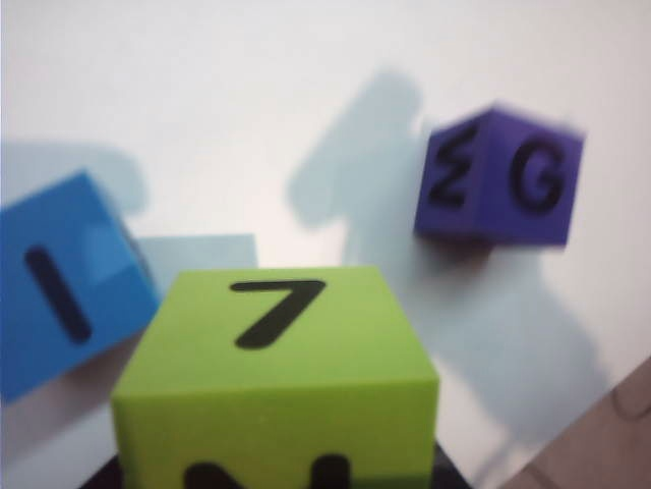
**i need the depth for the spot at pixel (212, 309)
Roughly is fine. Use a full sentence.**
The camera depth at the spot at pixel (212, 309) is 10 centimeters.

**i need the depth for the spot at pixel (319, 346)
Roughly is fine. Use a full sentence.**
The camera depth at the spot at pixel (319, 346) is 8 centimeters.

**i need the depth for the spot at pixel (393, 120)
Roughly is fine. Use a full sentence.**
The camera depth at the spot at pixel (393, 120) is 23 centimeters.

